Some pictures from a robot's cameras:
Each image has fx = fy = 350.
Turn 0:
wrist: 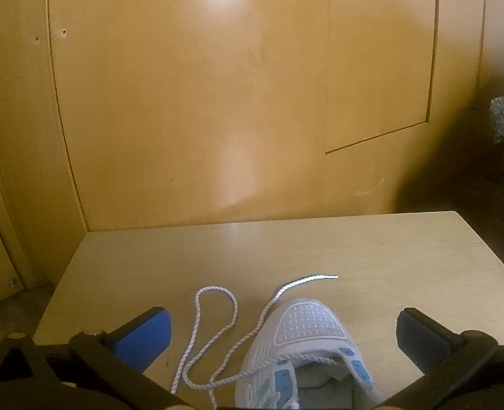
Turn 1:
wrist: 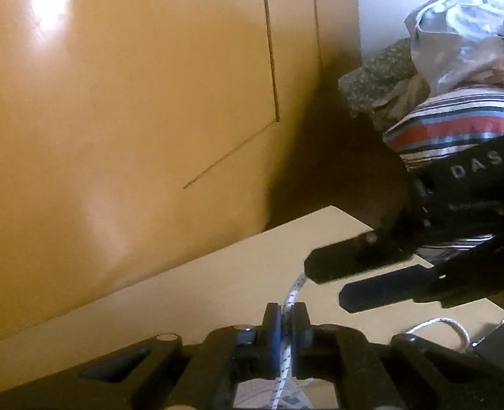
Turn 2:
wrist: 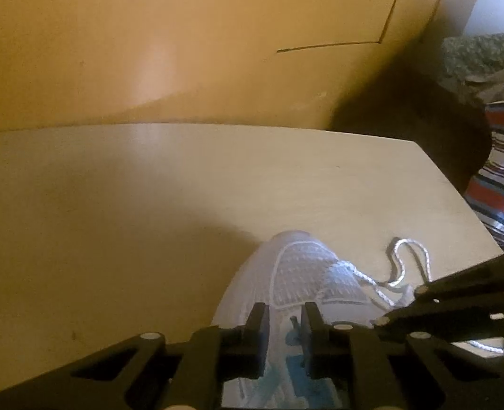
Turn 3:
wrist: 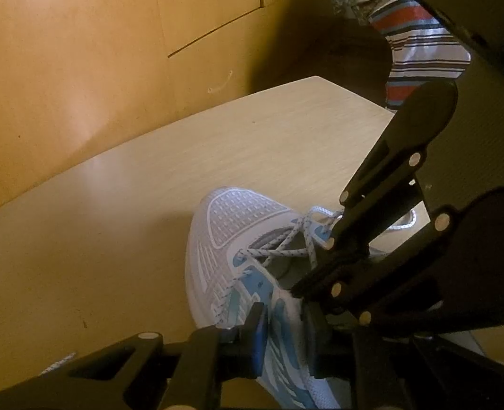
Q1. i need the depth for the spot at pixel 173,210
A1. 358 mm, roughly.

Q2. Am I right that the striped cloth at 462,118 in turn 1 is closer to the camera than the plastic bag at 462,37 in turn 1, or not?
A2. yes

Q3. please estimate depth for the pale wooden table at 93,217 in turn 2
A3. 279 mm or so.

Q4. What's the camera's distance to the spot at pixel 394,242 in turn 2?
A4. 329 mm from the camera.

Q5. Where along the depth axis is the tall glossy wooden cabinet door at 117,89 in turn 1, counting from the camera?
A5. It's 492 mm away.

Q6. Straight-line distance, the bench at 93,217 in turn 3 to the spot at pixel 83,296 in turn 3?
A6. They're about 103 mm apart.

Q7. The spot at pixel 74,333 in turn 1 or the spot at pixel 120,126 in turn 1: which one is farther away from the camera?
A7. My answer is the spot at pixel 120,126 in turn 1.

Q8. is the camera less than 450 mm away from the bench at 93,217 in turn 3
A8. yes

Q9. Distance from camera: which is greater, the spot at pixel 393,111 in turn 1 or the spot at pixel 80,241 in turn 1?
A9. The spot at pixel 393,111 in turn 1, by depth.

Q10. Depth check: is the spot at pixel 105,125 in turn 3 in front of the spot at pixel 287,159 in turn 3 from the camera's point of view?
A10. no

